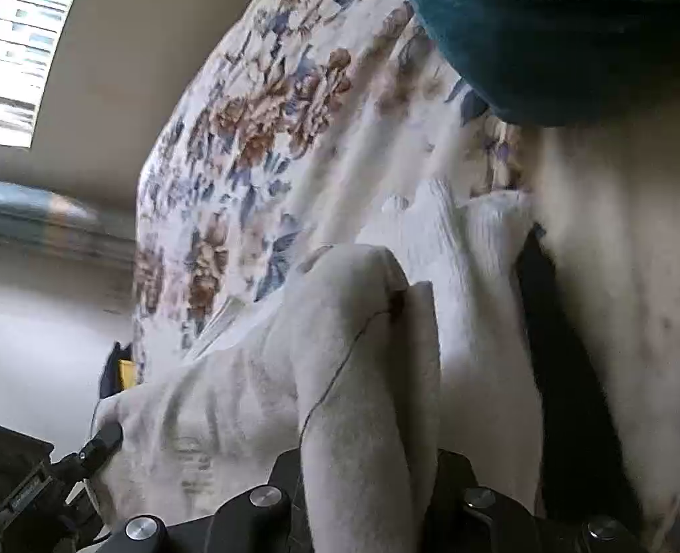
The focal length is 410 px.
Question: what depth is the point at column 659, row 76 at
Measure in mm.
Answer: 206mm

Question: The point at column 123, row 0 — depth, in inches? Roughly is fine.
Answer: 36in

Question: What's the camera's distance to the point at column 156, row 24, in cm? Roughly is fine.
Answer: 102cm

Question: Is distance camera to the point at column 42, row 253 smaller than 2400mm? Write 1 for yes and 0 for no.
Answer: 1

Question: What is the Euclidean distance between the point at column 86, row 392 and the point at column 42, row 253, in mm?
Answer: 706mm

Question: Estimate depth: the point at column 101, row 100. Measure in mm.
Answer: 1229mm

